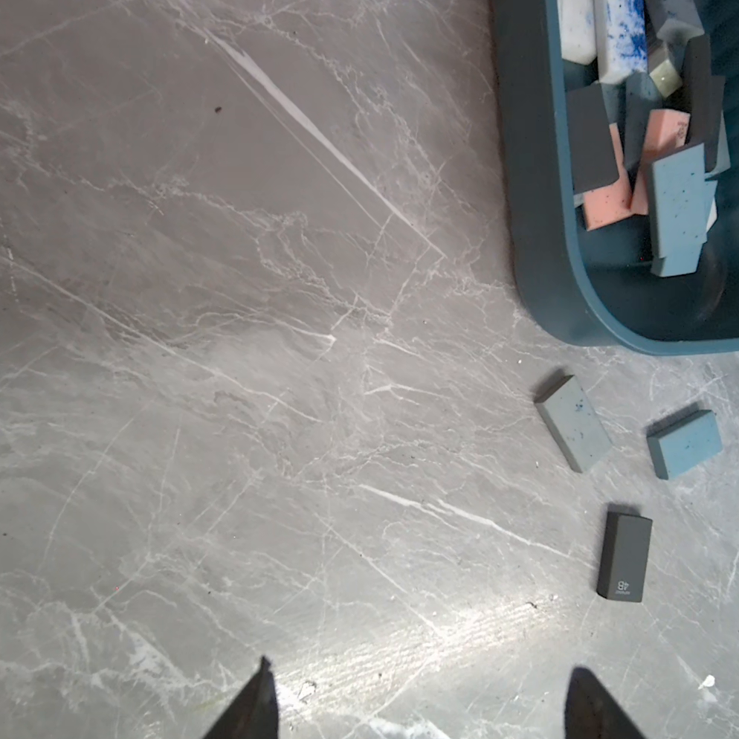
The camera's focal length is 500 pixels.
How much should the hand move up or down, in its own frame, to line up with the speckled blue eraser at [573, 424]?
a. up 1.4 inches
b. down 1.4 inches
b
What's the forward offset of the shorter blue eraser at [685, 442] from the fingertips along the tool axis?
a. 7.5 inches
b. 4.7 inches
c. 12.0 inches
a
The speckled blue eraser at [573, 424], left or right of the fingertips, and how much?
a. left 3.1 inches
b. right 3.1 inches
b
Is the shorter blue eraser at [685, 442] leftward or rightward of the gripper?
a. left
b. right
b
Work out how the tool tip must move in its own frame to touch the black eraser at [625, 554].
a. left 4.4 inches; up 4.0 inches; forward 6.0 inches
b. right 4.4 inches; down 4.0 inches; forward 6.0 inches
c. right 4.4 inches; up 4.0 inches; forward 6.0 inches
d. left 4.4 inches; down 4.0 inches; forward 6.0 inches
b
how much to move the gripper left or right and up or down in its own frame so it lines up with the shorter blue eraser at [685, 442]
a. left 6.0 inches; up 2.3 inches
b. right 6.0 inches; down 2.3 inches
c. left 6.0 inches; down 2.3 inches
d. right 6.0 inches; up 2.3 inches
b
